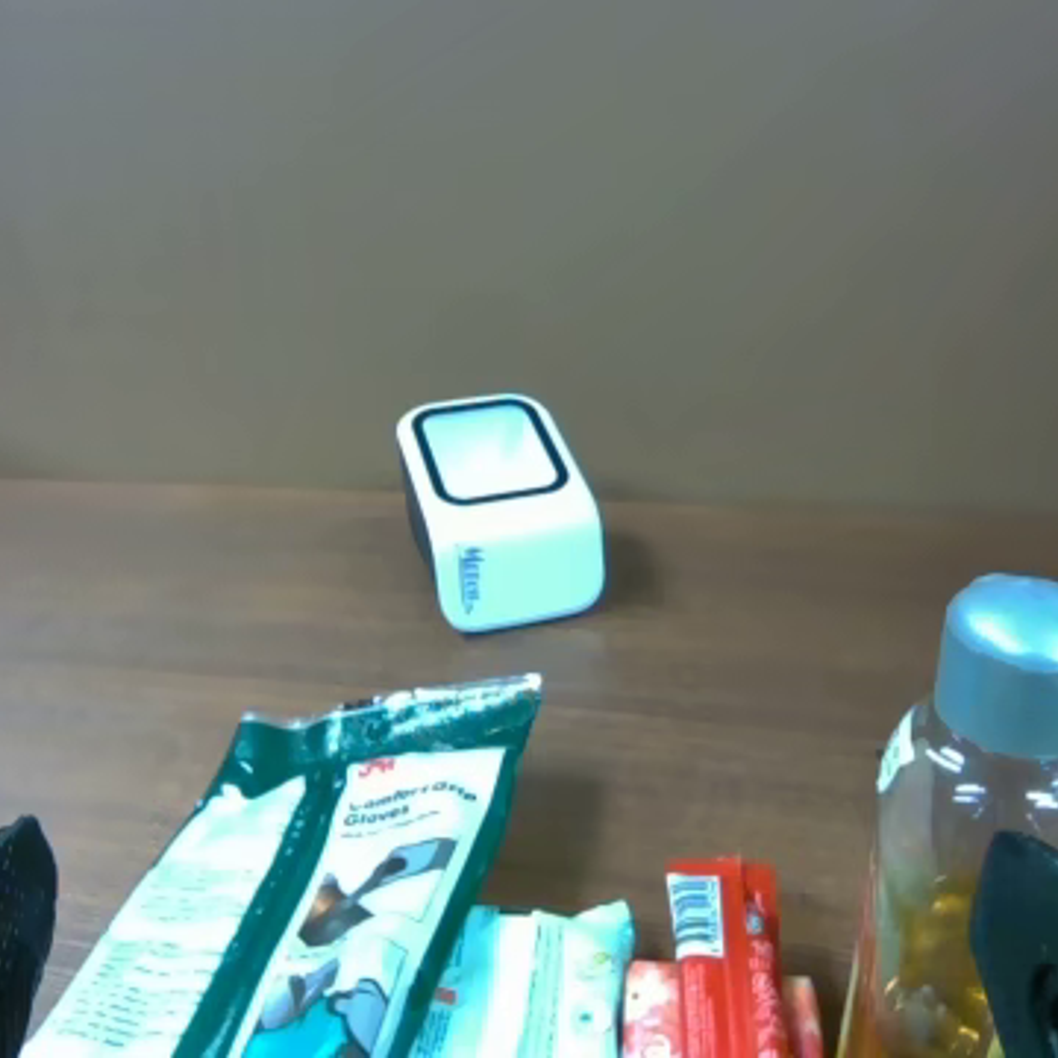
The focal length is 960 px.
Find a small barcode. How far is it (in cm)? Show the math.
Pixel: (689, 886)
Endpoints: (692, 878), (699, 954)
Span in pixels = sqrt((699 - 692)^2 + (954 - 878)^2) = 76 px
True span ≈ 2.3 cm
Depth = focal length * true span / span in pixels = 960 * 2.3 / 76 = 29.1 cm
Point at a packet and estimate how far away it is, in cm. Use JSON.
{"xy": [271, 950], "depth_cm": 29.2}
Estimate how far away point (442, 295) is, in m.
0.599
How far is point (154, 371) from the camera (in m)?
0.663
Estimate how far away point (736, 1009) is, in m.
0.252
